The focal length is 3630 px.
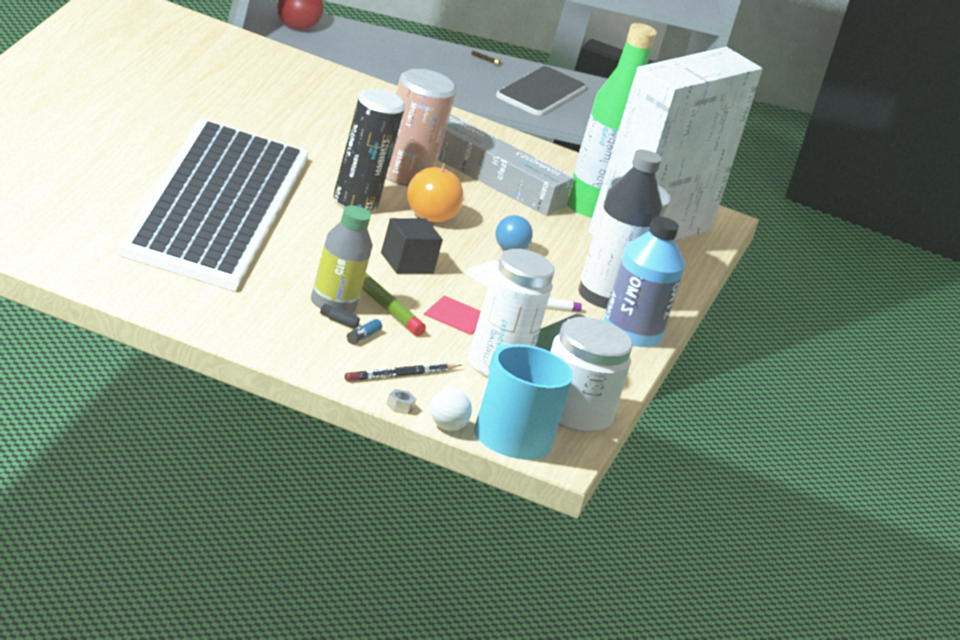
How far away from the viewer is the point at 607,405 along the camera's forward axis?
12.250 feet

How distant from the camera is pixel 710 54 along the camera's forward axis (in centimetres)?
415.0

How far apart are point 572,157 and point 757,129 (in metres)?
1.986

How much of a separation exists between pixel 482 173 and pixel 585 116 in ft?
2.966

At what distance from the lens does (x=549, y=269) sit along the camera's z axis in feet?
12.334

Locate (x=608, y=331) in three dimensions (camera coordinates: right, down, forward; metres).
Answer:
(0.132, 0.012, 3.745)

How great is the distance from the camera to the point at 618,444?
3758mm

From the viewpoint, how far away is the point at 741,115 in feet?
13.684

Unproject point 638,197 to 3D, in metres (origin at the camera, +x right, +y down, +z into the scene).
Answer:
(0.172, -0.133, 3.947)

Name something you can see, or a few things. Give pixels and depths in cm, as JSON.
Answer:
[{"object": "bottle", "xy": [621, 225], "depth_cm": 395.7}, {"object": "cube", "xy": [411, 246], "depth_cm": 393.8}]

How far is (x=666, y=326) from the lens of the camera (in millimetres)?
4005

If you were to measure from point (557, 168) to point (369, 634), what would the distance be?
2.237ft

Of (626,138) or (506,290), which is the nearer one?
(506,290)

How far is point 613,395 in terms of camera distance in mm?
3732

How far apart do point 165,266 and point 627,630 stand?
1.154 m

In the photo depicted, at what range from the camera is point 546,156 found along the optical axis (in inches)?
169.88

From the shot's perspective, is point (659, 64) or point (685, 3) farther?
point (685, 3)

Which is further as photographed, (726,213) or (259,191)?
(726,213)
